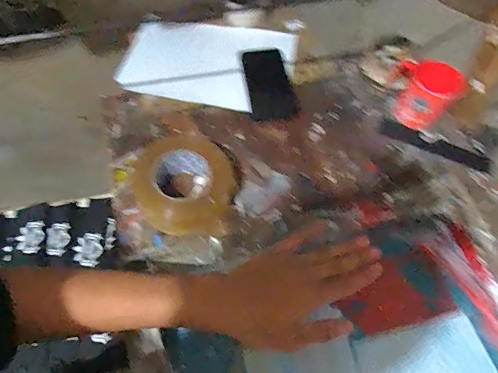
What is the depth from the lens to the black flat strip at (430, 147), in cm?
60.6
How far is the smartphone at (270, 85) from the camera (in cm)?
66.3
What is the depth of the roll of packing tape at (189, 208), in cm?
54.6
